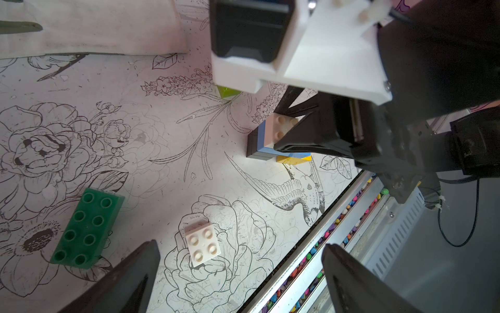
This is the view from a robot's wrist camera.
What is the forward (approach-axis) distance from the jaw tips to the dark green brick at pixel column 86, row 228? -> 55 millimeters
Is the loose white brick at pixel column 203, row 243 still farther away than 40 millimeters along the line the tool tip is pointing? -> yes
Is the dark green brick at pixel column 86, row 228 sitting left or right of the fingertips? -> left
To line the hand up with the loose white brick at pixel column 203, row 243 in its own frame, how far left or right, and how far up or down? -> 42 millimeters to the left, then 80 millimeters down
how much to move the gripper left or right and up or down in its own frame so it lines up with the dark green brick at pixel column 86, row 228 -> 145 millimeters to the left, then 44 millimeters down
